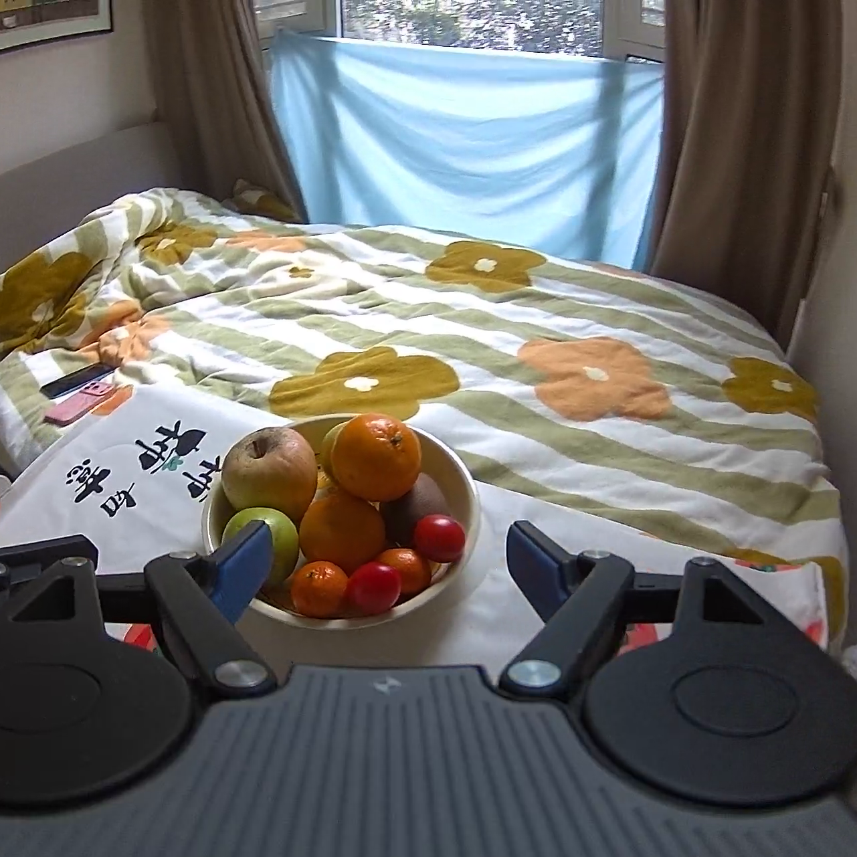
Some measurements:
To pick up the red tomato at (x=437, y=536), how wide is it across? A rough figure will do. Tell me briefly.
The true width of the red tomato at (x=437, y=536) is 3 cm.
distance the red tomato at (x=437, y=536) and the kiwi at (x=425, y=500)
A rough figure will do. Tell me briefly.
The distance of the red tomato at (x=437, y=536) from the kiwi at (x=425, y=500) is about 4 cm.
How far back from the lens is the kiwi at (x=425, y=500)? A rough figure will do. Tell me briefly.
Along the camera's viewing axis, the kiwi at (x=425, y=500) is 35 cm out.
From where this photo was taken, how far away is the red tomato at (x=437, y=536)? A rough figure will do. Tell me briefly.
From the viewpoint of this photo, the red tomato at (x=437, y=536) is 31 cm away.
